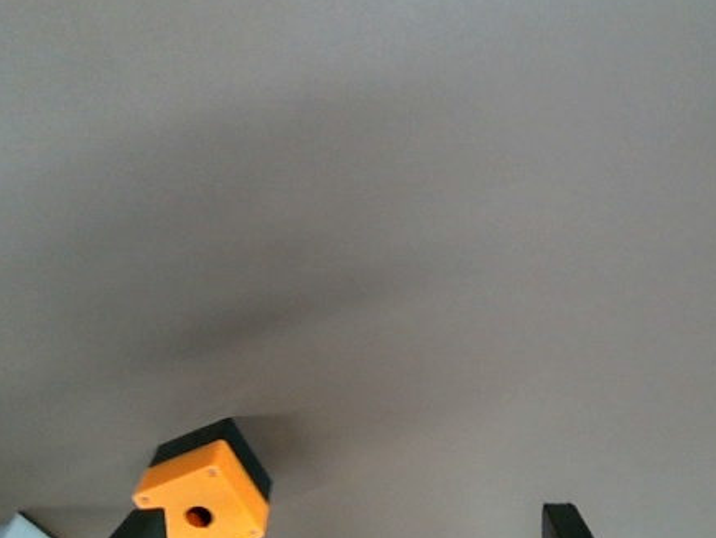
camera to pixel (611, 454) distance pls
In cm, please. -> 53.9 centimetres
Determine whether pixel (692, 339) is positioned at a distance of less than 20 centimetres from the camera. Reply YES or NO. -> NO
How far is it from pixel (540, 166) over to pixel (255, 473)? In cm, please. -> 33.1 centimetres
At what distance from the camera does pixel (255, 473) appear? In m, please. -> 0.525 metres
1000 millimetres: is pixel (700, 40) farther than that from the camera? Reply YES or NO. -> NO
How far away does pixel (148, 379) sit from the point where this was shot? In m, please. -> 0.516 metres
